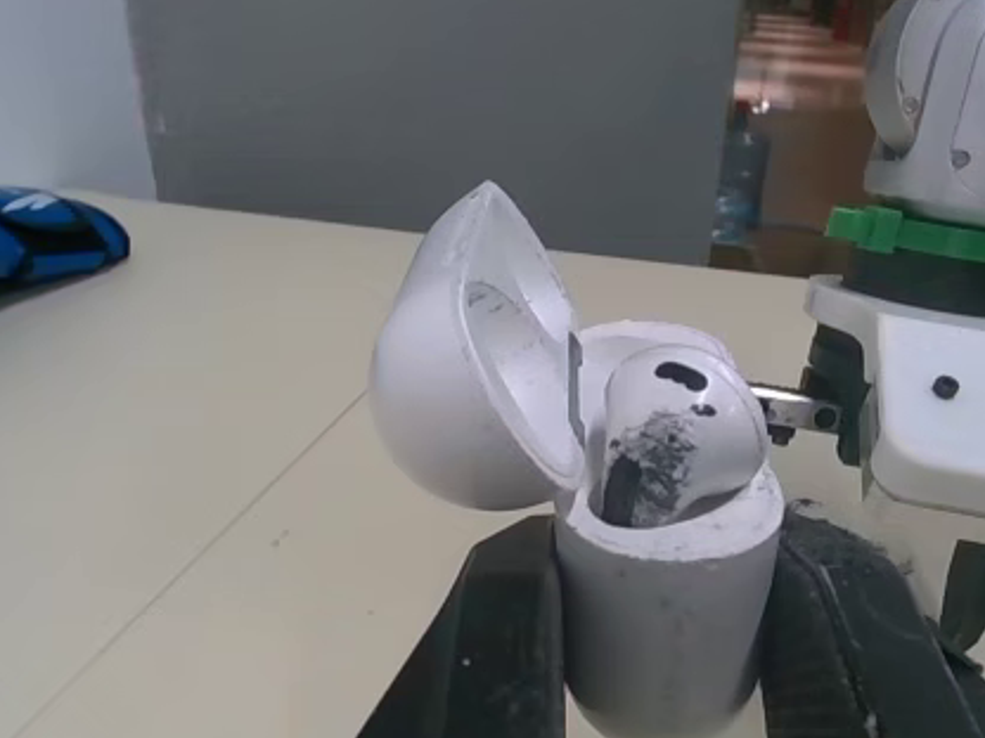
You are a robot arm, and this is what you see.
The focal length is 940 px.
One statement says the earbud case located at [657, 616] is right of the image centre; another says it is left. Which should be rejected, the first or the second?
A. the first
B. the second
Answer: B
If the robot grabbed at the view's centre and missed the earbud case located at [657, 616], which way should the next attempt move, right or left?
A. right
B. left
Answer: A
